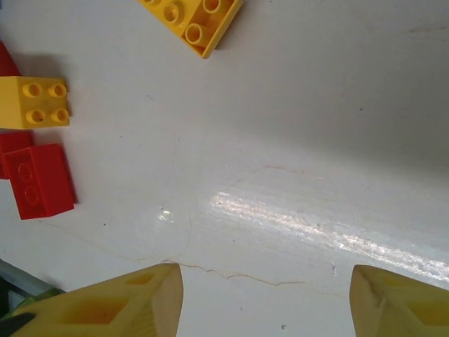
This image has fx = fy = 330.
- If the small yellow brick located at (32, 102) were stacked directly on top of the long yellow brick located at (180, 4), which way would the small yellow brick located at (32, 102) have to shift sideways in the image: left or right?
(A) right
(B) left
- (A) right
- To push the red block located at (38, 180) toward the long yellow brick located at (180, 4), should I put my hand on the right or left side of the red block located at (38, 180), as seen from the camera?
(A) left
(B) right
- (A) left
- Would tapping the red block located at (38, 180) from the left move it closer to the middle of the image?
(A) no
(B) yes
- (B) yes
